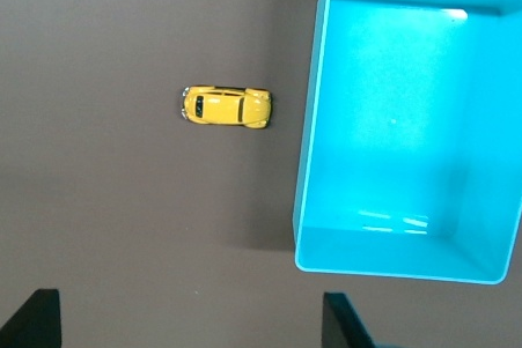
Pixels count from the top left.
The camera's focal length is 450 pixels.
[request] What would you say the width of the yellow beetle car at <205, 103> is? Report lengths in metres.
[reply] 0.044m
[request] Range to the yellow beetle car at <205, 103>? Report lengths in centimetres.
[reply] 53.2cm
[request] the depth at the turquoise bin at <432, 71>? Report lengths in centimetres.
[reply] 54.8cm
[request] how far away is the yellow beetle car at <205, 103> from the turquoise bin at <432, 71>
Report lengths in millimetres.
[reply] 282mm
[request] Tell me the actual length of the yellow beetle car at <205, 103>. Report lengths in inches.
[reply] 4.2in
